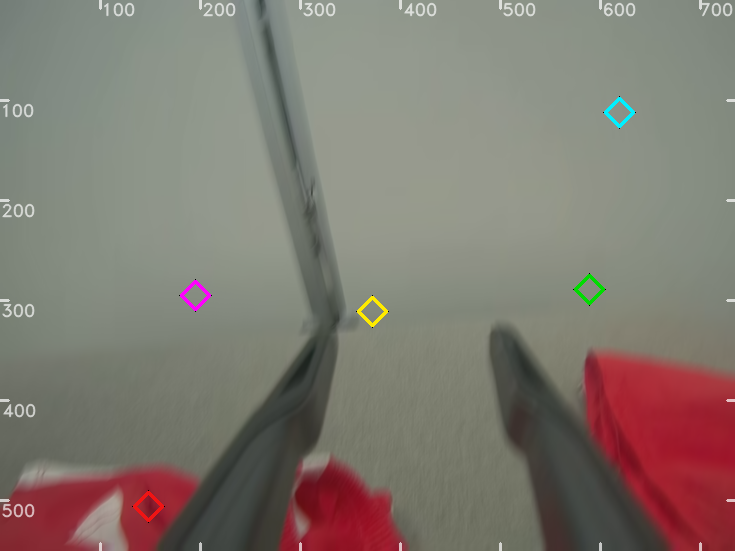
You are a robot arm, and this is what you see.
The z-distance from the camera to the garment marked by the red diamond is 22.4 cm.
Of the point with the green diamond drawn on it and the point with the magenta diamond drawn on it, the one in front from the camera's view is the point with the green diamond drawn on it.
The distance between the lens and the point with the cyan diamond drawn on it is 56.1 cm.
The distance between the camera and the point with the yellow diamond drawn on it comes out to 78.7 cm.
